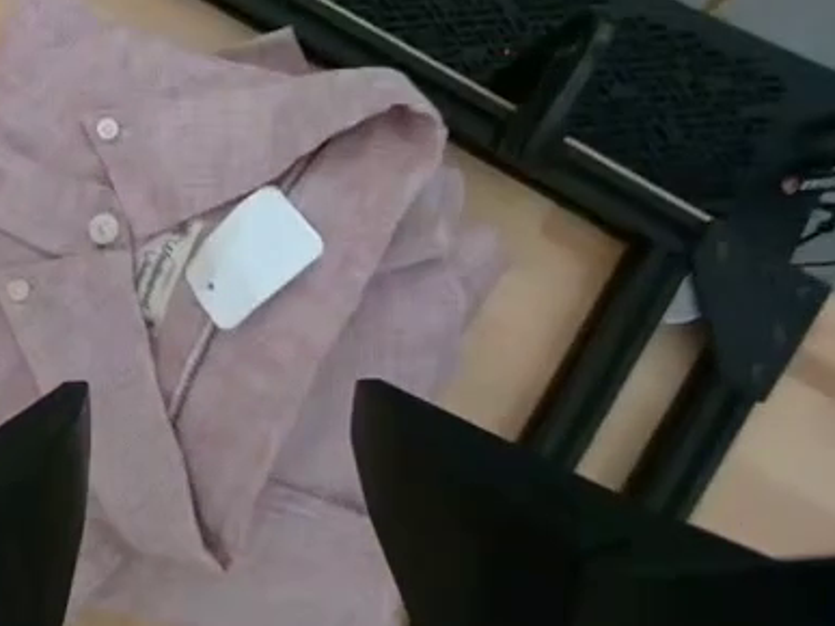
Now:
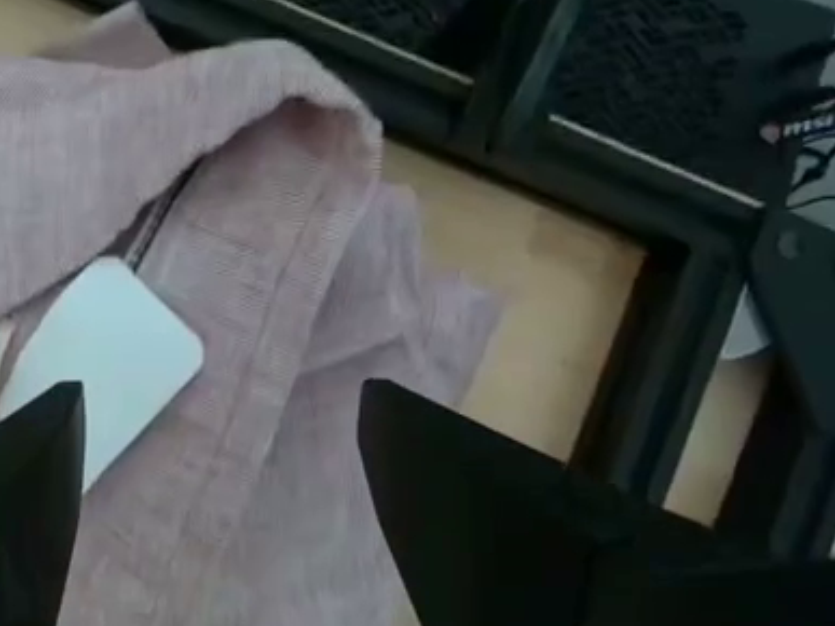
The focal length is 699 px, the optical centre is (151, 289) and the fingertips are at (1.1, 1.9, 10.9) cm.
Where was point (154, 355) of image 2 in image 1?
[291, 246]
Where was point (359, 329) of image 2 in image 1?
[417, 248]
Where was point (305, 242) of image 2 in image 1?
[391, 192]
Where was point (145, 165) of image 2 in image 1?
[300, 134]
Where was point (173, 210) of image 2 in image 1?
[314, 163]
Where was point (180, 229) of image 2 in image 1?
[317, 174]
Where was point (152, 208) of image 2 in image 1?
[301, 160]
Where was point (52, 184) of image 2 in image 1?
[238, 139]
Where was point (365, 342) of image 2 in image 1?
[419, 257]
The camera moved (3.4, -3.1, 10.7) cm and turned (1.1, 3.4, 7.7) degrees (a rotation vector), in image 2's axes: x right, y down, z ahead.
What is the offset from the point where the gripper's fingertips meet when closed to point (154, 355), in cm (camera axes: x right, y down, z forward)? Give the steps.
In image 1: (291, 246)
Lens distortion: small
Corrected for the turn = (291, 246) rotated by (-1.1, -3.4, -7.7) degrees = (242, 244)
Shift in y = 244 - 355 = -111 px
Pixels from centre = 244 - 289 = -45 px
Depth = (focal length · move down - pixels from centre · move ahead) / shift = (699 · (-3.1) - (-45) · 10.7) / (-111) = (-2166.9 - (-481.5)) / (-111) = -1685.4 / (-111) = 15.2 cm
Right of the camera = (x - centre x) · depth / focal length = (154 - 151) · 15.2 / 699 = 0.1 cm
Down from the camera = (y - centre y) · depth / focal length = (355 - 289) · 15.2 / 699 = 1.4 cm
From the fingertips = (right, down, depth) - fingertips = (0.1, 1.4, 15.2) - (1.1, 1.9, 10.9) = (-1.0, -0.5, 4.3) cm
Between the fingers? no
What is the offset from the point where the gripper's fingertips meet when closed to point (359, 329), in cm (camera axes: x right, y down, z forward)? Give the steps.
In image 1: (417, 248)
Lens distortion: small
Corrected for the turn = (417, 248) rotated by (-1.1, -3.4, -7.7) degrees = (364, 230)
Shift in y = 230 - 329 = -99 px
Pixels from centre = 230 - 289 = -59 px
Depth = (focal length · move down - pixels from centre · move ahead) / shift = (699 · (-3.1) - (-59) · 10.7) / (-99) = (-2166.9 - (-631.3)) / (-99) = -1535.6 / (-99) = 15.5 cm
Right of the camera = (x - centre x) · depth / focal length = (359 - 151) · 15.5 / 699 = 4.6 cm
Down from the camera = (y - centre y) · depth / focal length = (329 - 289) · 15.5 / 699 = 0.9 cm
From the fingertips = (right, down, depth) - fingertips = (4.6, 0.9, 15.5) - (1.1, 1.9, 10.9) = (3.5, -1.0, 4.6) cm
Between the fingers? no
